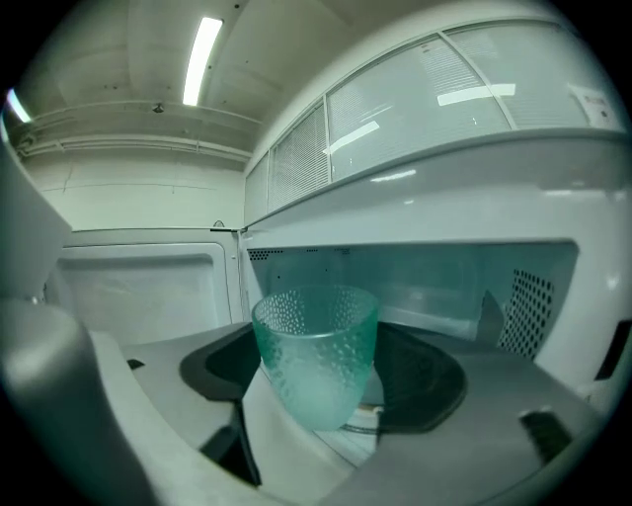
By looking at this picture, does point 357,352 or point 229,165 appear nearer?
point 357,352

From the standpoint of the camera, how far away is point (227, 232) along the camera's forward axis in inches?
7.96

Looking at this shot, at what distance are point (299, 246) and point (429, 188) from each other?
0.085 m

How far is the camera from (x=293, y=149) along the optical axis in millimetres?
1379

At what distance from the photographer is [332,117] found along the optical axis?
96.7 cm

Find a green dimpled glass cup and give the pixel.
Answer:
(319, 351)

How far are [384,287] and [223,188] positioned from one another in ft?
10.400

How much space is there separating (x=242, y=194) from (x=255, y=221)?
10.154ft

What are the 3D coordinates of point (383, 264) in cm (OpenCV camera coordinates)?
(15.5, 3.1, 32.6)

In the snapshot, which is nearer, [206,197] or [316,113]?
[316,113]

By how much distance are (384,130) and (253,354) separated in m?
1.058

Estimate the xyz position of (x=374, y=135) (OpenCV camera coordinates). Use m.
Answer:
(0.348, -0.688, 0.729)

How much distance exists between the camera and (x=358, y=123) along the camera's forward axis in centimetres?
79.8

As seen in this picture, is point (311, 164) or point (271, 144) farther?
point (271, 144)

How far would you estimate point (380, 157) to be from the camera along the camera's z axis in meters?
0.720

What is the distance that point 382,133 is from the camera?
69.0cm

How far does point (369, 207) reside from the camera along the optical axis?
0.062m

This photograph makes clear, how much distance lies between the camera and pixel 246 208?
2550 mm
